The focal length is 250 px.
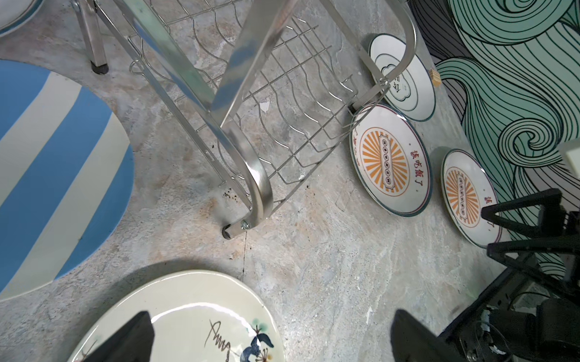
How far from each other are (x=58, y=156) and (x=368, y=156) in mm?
426

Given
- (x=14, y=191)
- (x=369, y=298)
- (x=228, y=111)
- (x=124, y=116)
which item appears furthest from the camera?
(x=369, y=298)

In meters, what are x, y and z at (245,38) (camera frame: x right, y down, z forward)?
(-0.019, -0.055, 0.100)

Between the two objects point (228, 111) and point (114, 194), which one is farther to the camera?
point (114, 194)

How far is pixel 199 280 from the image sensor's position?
242 millimetres

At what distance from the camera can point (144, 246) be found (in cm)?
24.1

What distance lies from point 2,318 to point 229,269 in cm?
18.6

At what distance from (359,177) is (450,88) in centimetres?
54.3

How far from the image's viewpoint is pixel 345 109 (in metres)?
0.46

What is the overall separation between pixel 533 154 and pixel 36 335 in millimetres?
916

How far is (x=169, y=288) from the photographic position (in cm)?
22.8

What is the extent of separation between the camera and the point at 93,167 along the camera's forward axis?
0.23 metres

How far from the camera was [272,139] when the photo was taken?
13.98 inches

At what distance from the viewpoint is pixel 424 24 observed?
75.2 cm

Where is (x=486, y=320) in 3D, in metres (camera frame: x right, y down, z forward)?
(0.338, 0.226, 0.455)

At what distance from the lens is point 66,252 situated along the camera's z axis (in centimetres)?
20.3

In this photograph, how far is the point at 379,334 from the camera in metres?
0.36

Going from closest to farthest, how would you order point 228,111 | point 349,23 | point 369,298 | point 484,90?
point 228,111 < point 369,298 < point 349,23 < point 484,90

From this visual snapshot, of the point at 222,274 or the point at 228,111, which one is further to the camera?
the point at 222,274

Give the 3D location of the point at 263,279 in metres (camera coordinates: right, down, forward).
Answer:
(-0.032, 0.110, 0.294)

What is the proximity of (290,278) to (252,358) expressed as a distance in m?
0.09

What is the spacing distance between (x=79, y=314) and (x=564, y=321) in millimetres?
600

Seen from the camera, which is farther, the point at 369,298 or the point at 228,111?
the point at 369,298
